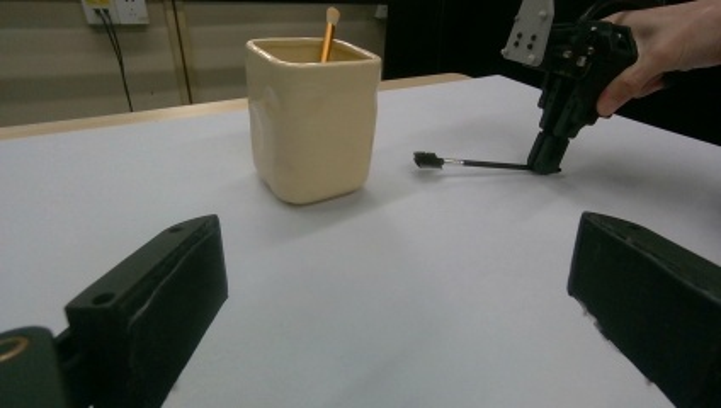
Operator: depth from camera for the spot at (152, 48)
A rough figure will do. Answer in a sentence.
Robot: I'd estimate 1257 millimetres.
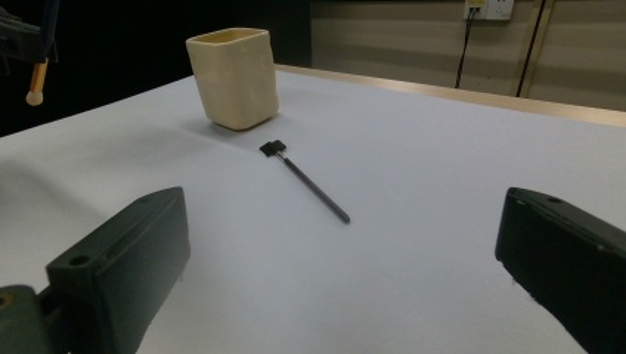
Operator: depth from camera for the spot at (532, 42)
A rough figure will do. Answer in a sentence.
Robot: I'd estimate 1213 millimetres.
